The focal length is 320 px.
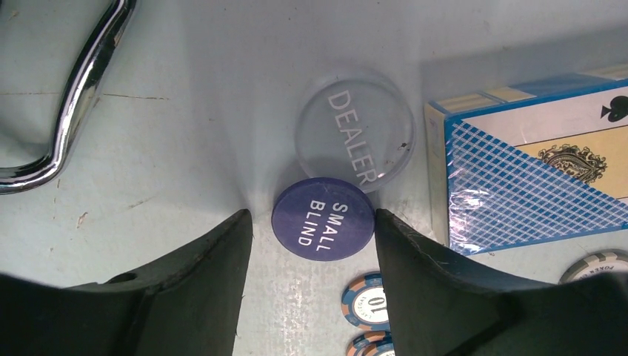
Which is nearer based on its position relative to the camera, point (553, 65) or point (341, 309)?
point (553, 65)

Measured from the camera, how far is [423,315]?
3.20 inches

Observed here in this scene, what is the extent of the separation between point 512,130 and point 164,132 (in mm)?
136

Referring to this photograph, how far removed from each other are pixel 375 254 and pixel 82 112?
0.474 ft

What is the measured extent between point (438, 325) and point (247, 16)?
116mm

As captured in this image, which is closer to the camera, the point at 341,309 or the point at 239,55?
the point at 239,55

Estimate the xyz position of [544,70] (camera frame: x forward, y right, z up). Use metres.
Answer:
(0.124, 0.090, 0.043)

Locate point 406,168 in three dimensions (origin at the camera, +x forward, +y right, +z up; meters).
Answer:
(0.142, 0.041, 0.005)

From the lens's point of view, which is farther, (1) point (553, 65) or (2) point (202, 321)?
(1) point (553, 65)

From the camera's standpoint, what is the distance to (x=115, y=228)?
156 millimetres

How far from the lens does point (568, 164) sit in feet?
0.385

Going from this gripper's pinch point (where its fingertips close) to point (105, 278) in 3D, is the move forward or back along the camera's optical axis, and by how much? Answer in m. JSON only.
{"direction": "forward", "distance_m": 0.020}

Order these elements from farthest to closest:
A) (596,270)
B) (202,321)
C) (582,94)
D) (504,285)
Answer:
(596,270)
(582,94)
(202,321)
(504,285)

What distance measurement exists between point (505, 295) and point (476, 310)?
1.0 centimetres

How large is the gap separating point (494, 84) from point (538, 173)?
3.9 cm

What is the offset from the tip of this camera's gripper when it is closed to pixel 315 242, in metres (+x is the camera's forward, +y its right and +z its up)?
(0.002, 0.001, -0.012)

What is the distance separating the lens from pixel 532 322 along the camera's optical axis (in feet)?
0.150

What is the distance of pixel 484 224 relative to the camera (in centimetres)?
12.8

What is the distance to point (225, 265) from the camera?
10.5cm

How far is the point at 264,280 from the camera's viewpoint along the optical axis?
17.0cm

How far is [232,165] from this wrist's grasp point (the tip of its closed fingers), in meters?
0.044

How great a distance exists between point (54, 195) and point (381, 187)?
0.502 feet

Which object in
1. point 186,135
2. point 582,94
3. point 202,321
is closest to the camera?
point 202,321

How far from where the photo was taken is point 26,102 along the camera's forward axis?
129 millimetres

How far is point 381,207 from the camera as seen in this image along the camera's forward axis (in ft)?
0.493

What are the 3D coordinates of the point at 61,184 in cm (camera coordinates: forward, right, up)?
(14.5, -11.7, -0.2)

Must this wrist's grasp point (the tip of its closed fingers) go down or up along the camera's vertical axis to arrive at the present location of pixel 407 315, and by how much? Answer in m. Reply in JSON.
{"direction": "down", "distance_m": 0.023}
